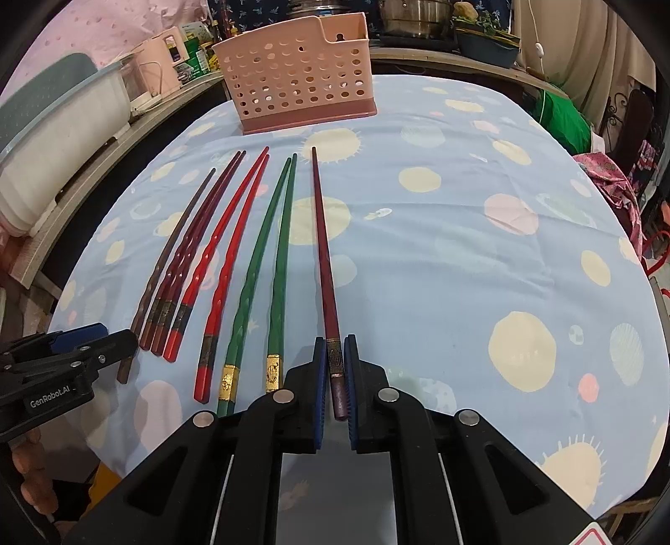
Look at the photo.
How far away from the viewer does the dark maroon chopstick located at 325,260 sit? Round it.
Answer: Roughly 0.16 m.
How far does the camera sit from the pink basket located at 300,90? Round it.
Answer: Roughly 0.25 m.
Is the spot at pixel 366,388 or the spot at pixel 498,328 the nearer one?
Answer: The spot at pixel 366,388.
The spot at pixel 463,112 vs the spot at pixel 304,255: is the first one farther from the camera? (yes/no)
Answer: Yes.
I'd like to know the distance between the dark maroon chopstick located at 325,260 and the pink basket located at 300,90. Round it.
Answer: Roughly 0.24 m.
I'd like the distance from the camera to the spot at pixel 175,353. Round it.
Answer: Roughly 0.14 m.
